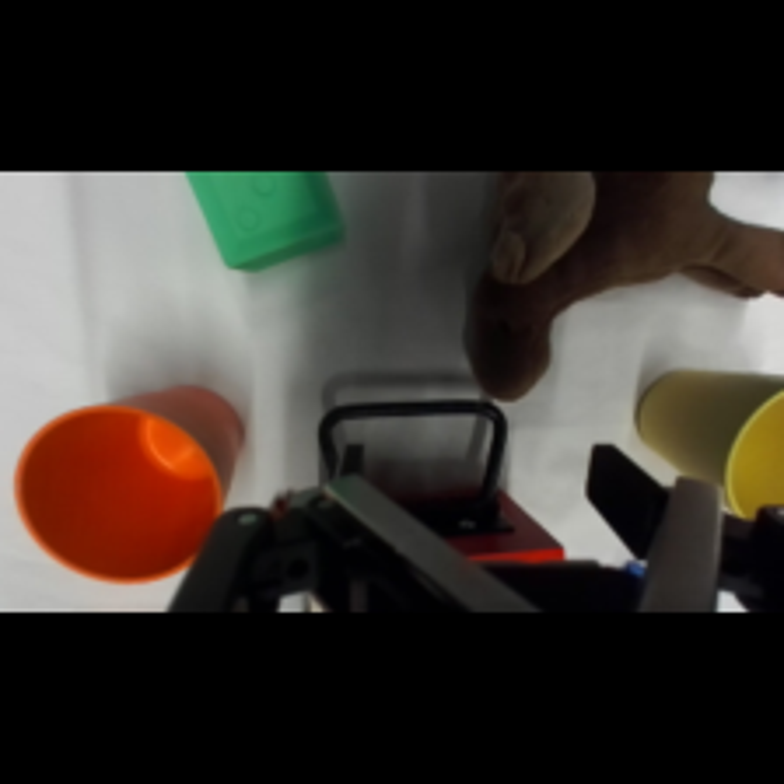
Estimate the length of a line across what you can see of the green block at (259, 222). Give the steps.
Real size ≈ 5.8 cm
Opposite edges: (208, 222), (341, 222)
Size in the image = 341 − 208 = 133 px
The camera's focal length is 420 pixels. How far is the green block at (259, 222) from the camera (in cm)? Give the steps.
Distance from the camera = focal length × real size / size in the image = 420 × 5.8 / 133 = 18.3 cm
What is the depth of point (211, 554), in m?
0.09
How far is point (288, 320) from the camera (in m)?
0.24
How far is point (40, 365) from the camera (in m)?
0.24
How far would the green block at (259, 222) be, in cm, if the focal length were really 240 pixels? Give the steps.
Distance from the camera = focal length × real size / size in the image = 240 × 5.8 / 133 = 10.5 cm
